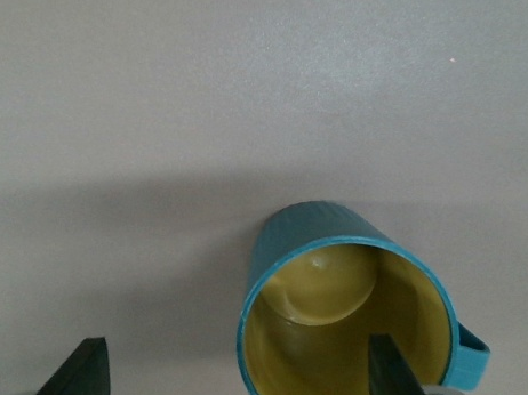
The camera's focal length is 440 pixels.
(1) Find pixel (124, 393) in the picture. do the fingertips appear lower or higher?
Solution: higher
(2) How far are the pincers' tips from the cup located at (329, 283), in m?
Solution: 0.099 m
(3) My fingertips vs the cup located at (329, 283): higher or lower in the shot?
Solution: lower
